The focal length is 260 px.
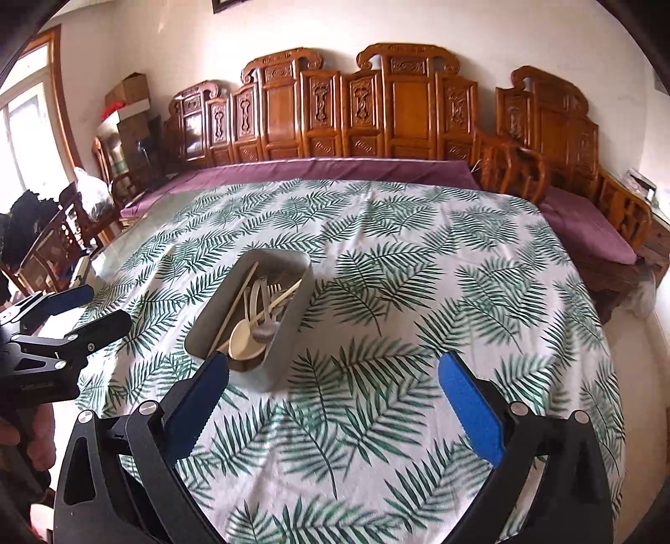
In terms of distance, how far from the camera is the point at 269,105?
1.197 m

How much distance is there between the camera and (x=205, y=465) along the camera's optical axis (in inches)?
8.42

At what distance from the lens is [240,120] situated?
1.284 m

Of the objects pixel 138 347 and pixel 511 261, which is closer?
pixel 138 347

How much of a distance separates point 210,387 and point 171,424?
3.1 cm

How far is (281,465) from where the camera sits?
0.220 meters

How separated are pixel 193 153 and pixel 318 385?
186.7 centimetres

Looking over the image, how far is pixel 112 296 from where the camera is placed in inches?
17.80

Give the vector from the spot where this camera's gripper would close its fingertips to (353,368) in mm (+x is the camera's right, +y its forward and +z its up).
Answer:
(23, 172, -68)

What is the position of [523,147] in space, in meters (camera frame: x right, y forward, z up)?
(0.681, 0.642, 0.485)

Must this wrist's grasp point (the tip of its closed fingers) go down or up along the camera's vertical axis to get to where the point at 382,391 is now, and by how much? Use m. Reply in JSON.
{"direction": "down", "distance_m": 0.089}

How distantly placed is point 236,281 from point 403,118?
3.843 ft

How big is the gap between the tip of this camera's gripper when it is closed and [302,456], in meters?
0.180

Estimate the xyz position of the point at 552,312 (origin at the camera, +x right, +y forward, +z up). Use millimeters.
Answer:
(364, 310, -50)

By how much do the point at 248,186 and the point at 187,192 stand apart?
30.6cm

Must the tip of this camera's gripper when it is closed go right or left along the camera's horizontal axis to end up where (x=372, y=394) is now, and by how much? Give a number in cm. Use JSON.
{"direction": "right", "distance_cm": 4.4}

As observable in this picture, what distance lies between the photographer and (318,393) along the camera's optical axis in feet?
0.923

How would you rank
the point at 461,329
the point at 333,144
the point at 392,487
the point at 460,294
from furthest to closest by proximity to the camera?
the point at 333,144, the point at 460,294, the point at 461,329, the point at 392,487

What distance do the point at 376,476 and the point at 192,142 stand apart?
2.017 meters

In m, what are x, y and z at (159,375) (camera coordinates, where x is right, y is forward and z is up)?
(-0.260, 0.304, -0.140)

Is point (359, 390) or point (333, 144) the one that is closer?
point (359, 390)

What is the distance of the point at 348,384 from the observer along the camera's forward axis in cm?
28.6

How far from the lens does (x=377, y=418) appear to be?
252 millimetres

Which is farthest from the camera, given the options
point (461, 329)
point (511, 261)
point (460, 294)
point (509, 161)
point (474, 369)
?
point (509, 161)

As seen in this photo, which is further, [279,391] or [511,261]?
[511,261]

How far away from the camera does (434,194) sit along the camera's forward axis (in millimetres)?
610

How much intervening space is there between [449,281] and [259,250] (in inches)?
12.28
